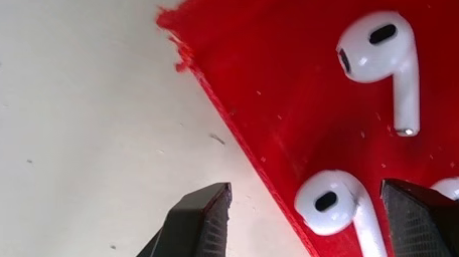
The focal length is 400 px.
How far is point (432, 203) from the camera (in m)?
0.079
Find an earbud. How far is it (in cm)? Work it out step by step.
Pixel: (376, 47)
Edges: (351, 79), (418, 71)
Span in the image = √((418 - 351)² + (79 - 71)²) = 67 px
Actual span ≈ 1.9 cm
Depth = focal length × actual span / span in the image = 400 × 1.9 / 67 = 11.3 cm
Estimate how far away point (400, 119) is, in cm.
11.4
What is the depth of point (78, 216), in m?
0.121
